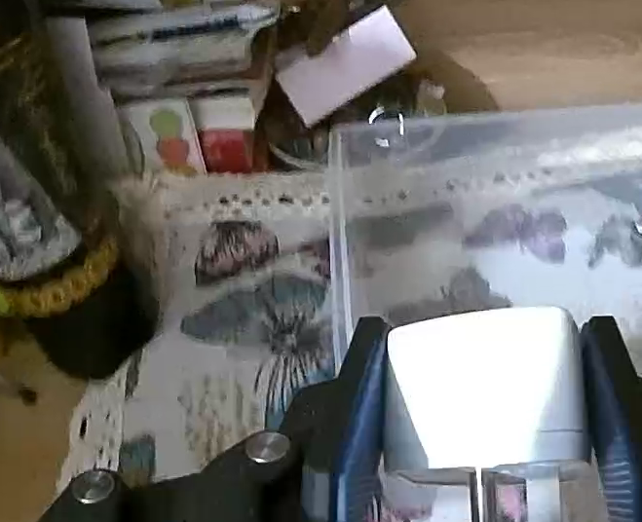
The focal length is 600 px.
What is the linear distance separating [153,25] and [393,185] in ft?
0.49

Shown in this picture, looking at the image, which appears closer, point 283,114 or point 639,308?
point 639,308

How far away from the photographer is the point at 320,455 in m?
0.08

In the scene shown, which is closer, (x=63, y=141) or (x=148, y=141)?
(x=63, y=141)

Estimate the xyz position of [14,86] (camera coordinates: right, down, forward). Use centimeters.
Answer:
(-12.0, -5.9, 19.8)

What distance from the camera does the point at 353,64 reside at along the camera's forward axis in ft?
1.01

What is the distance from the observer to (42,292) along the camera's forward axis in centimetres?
24.5

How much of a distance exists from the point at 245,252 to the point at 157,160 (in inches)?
2.56

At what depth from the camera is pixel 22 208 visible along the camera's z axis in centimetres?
22.1

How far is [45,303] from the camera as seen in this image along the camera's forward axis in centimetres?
24.9

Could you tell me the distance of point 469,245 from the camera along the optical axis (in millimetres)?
308

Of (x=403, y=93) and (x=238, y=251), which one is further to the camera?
(x=403, y=93)

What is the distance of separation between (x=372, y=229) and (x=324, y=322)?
6.8 cm

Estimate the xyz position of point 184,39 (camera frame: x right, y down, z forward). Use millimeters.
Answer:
(-67, -98, 260)

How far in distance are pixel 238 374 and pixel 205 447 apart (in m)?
0.04

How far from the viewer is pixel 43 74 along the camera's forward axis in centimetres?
21.2

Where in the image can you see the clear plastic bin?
(587, 178)

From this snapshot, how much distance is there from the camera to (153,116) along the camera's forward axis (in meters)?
0.28
